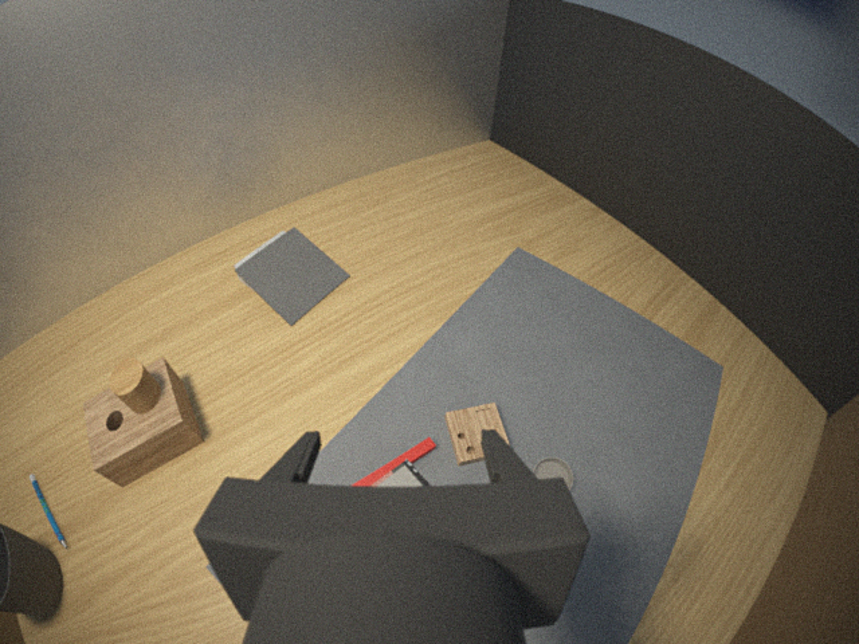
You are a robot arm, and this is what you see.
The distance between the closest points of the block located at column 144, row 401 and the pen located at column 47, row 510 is 13.0 cm.
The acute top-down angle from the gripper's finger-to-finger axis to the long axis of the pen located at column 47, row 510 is 35°.
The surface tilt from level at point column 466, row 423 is 0°.
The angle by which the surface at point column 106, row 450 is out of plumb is 90°.
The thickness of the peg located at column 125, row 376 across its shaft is 5.1 cm.
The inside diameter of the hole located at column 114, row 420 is 3.0 cm.
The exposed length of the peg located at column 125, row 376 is 4.7 cm.
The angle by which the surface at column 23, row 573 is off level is 88°.
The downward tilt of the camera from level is 51°.
